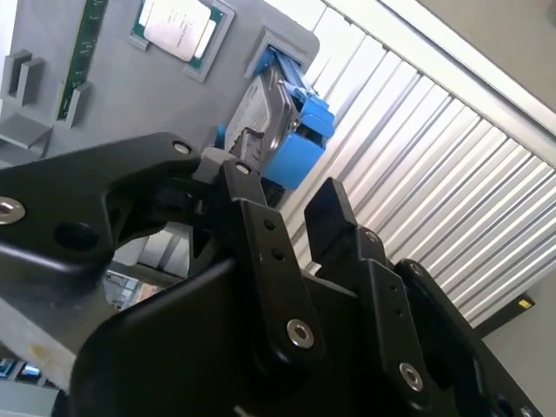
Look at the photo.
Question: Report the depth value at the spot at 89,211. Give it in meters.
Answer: The depth is 0.073 m.

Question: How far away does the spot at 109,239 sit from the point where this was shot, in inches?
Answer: Looks like 2.8 in.

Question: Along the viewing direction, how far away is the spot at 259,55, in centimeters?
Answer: About 30.4 cm.

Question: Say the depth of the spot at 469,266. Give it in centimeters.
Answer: Roughly 46.1 cm.

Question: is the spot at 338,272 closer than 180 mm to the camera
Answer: yes

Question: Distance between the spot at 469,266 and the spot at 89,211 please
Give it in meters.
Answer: Estimated: 0.497 m.

